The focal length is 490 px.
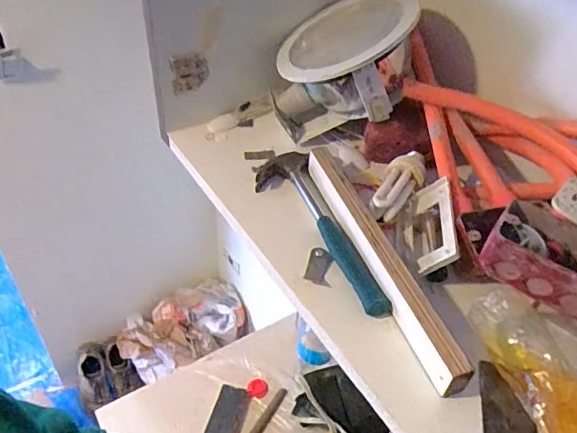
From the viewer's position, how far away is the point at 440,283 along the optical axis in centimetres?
49.4

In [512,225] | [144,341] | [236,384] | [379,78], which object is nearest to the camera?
[512,225]

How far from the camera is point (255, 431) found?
1.00 metres

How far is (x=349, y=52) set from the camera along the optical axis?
22.43 inches

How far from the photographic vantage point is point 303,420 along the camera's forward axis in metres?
0.98

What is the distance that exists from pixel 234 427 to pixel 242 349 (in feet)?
0.57

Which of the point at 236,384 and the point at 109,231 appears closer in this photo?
the point at 236,384

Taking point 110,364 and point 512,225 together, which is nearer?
point 512,225

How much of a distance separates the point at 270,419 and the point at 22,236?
1408 mm

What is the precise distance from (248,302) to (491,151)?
4.856ft

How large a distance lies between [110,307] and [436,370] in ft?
6.44

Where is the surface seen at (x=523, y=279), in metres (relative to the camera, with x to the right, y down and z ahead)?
(0.203, 0.054, 0.419)

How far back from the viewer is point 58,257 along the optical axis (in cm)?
203.1

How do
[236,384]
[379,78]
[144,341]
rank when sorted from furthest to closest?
[144,341]
[236,384]
[379,78]

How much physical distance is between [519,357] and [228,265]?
158.0 centimetres

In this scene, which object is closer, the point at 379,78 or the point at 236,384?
the point at 379,78

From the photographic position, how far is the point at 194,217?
75.65 inches

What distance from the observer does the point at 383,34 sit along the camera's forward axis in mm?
553

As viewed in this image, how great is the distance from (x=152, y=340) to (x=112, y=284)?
0.38 metres

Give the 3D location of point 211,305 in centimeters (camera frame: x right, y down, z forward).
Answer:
(-30.5, 35.2, 194.0)

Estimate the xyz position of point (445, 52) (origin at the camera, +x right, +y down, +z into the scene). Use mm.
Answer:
(198, -206, 611)

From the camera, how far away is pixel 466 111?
0.59 meters

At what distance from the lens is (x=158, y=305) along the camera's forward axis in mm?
1951
